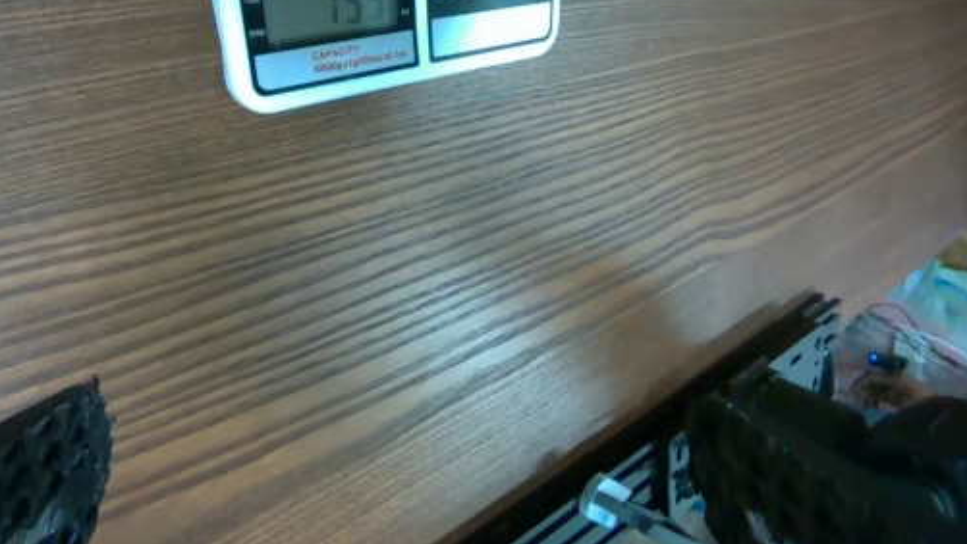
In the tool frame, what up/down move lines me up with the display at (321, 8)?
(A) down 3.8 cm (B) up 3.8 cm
(B)

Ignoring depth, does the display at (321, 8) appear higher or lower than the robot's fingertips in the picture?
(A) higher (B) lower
(A)

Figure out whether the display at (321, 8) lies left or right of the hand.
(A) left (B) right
(A)

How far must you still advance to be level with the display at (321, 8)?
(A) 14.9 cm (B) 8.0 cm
(A)

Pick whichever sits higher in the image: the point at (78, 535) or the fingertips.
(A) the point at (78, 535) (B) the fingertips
(B)

